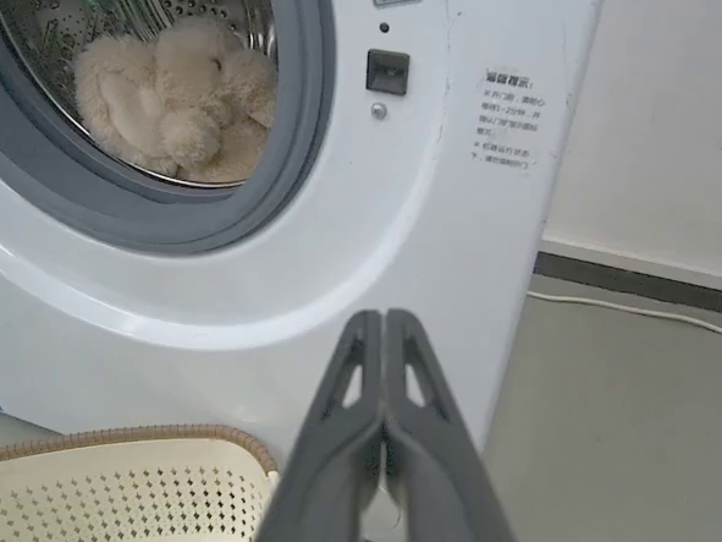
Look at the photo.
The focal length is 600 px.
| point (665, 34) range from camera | 28 in |
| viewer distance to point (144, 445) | 21 in |
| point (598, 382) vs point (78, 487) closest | Point (78, 487) |
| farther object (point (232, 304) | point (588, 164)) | Point (588, 164) |
